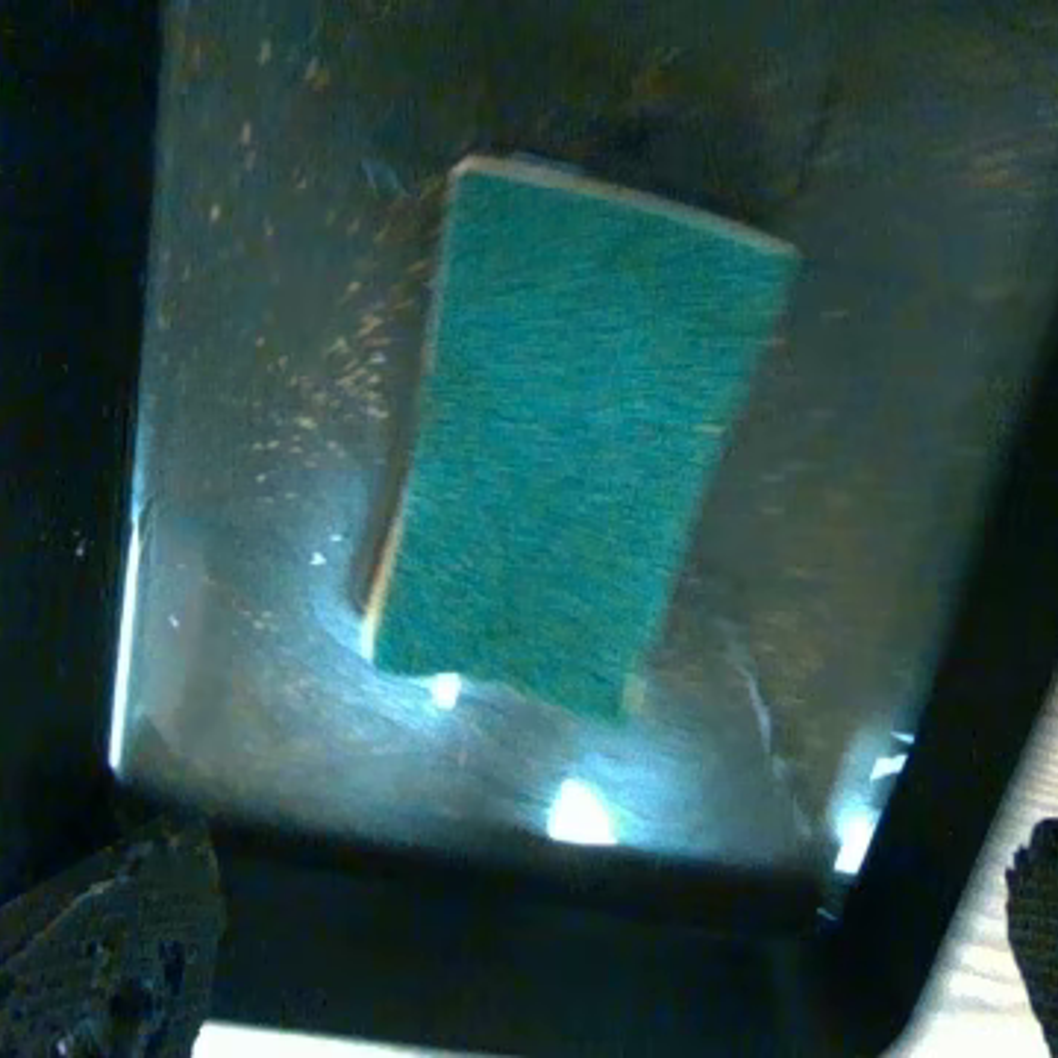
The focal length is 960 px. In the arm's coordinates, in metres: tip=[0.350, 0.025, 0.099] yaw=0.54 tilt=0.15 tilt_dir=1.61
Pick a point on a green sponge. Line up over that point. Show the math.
Green sponge: at (571, 436)
Going straight down, the gripper lands at: (578, 584)
Gap right in the picture ≈ -0.002 m
Gap up in the picture ≈ 0.027 m
Picture right, in the arm's axes = (cos(yaw), sin(yaw)) = (cos(0.54), sin(0.54)) = (0.858, 0.514)
Picture up, in the arm's axes = (-sin(yaw), cos(yaw)) = (-0.514, 0.858)
Move = gap right × picture right + gap up × picture up = -0.002 × (0.858, 0.514) + 0.027 × (-0.514, 0.858) = (-0.016, 0.022) m
Target = tip + move = (0.350, 0.025) + (-0.016, 0.022) = (0.334, 0.047) m
Distance to move = √((-0.016)² + 0.022²) = 0.027 m
Lined up before the move (within 0.02 m)? 0.027 ≥ 0.02, so no
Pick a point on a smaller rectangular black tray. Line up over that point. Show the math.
Smaller rectangular black tray: at (1050, 442)
Going straight down, the gripper lands at: (578, 584)
Gap right in the picture ≈ 0.092 m
Gap up in the picture ≈ 0.021 m
Picture right, in the arm's axes = (cos(yaw), sin(yaw)) = (cos(0.54), sin(0.54)) = (0.858, 0.514)
Picture up, in the arm's axes = (-sin(yaw), cos(yaw)) = (-0.514, 0.858)
Move = gap right × picture right + gap up × picture up = 0.092 × (0.858, 0.514) + 0.021 × (-0.514, 0.858) = (0.068, 0.065) m
Target = tip + move = (0.350, 0.025) + (0.068, 0.065) = (0.418, 0.090) m
Distance to move = √(0.068² + 0.065²) = 0.094 m
Lined up before the move (within 0.02 m)? 0.094 ≥ 0.02, so no
